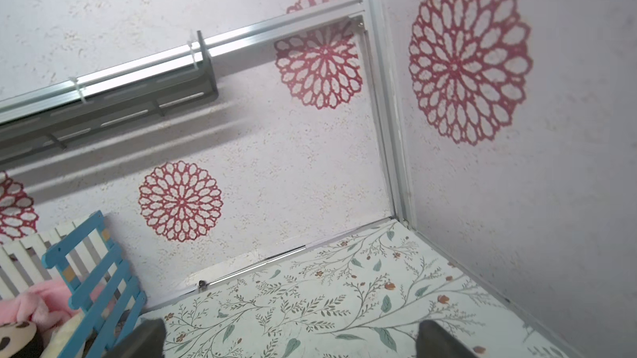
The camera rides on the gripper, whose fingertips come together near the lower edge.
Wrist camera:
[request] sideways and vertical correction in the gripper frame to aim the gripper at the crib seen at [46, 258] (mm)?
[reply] 341 to the left / 165 down
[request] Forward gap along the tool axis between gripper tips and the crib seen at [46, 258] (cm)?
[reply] 22.7
